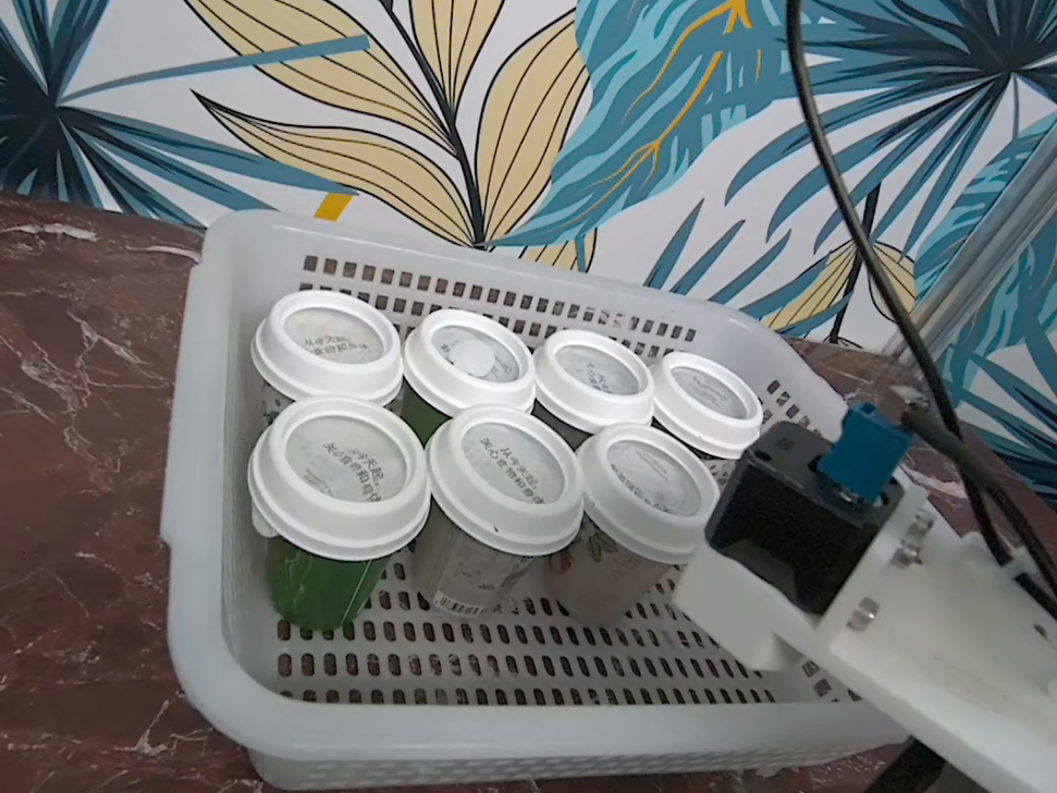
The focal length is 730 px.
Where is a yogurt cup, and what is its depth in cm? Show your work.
Position in the image: (338, 468)
Edge pixels: (328, 398), (355, 616)
Span in the image = √((355 − 328)² + (616 − 398)²) = 220 px
True span ≈ 8.7 cm
Distance = focal length × true span / span in the image = 730 × 8.7 / 220 = 28.9 cm
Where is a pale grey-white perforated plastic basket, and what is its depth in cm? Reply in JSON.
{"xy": [425, 714], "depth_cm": 19.8}
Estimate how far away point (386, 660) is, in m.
0.32
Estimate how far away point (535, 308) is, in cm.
42.8
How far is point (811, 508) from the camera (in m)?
0.16
